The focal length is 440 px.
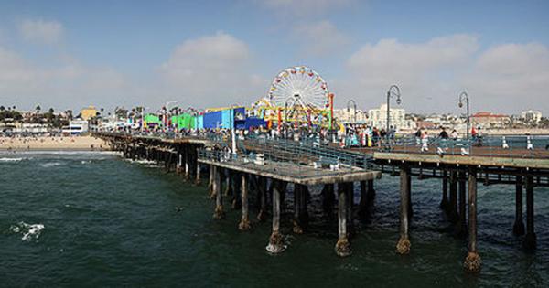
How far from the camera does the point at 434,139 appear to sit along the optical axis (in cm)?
1911

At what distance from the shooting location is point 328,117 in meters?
61.5

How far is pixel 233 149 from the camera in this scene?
26.5 metres

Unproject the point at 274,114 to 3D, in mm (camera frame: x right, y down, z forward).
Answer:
(67, -4262, 63531)

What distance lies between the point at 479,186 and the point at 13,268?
3734cm

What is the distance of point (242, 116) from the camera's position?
1380 inches

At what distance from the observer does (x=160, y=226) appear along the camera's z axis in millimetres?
25375

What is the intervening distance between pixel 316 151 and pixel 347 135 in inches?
250

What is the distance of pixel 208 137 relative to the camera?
3997cm

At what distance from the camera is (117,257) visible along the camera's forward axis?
781 inches

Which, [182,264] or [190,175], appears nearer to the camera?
[182,264]

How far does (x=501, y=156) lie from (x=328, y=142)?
14893 mm

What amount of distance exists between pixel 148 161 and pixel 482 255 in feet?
177

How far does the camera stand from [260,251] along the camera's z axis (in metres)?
19.8

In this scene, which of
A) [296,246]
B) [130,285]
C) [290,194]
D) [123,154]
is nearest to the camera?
[130,285]

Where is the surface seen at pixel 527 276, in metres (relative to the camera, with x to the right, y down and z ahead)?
(9.76, 5.12, 16.84)

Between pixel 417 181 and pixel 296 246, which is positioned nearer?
pixel 296 246

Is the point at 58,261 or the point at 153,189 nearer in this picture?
the point at 58,261

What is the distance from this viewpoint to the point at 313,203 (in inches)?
1235

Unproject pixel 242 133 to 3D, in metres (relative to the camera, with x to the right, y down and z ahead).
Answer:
(-3.16, -1.07, 42.44)

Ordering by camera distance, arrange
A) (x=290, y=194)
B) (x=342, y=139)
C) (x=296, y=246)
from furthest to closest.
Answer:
(x=290, y=194) → (x=342, y=139) → (x=296, y=246)

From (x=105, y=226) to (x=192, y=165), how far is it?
69.2ft

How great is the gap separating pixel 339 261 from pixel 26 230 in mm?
17555
